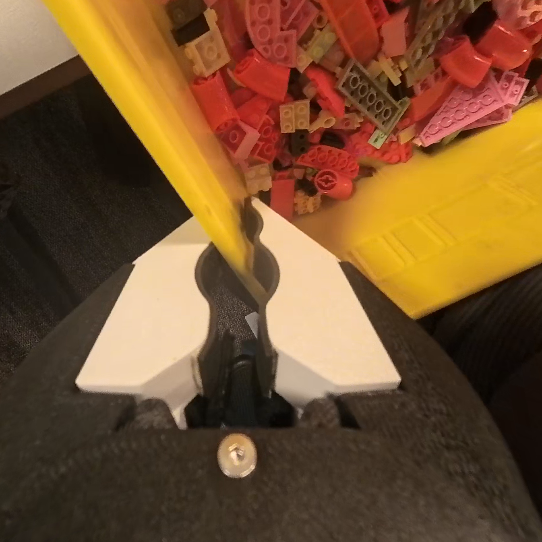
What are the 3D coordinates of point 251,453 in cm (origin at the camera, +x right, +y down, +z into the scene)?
(-0.4, 2.8, 5.5)

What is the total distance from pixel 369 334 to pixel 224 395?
0.27m

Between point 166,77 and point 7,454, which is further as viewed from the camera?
point 166,77

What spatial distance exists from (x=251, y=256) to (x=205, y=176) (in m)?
0.03

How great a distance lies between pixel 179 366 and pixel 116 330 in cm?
1.8

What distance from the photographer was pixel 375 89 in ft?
0.59

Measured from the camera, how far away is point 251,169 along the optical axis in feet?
0.62

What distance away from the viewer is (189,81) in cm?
14.7

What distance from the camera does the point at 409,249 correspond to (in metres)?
0.19

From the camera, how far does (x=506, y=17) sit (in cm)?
17.4

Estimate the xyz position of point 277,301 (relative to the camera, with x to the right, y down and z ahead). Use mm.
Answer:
(1, 7, 85)

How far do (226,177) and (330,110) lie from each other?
0.08 m

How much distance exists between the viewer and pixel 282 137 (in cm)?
18.7

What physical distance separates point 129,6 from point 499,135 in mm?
229

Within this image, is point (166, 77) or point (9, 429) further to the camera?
point (166, 77)

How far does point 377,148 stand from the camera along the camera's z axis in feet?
0.69

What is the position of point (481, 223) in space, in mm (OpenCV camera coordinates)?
(113, -28, 187)

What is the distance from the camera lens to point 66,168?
0.73 meters

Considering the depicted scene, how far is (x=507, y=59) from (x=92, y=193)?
832mm

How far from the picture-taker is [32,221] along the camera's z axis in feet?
2.52

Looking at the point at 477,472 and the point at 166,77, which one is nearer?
the point at 477,472
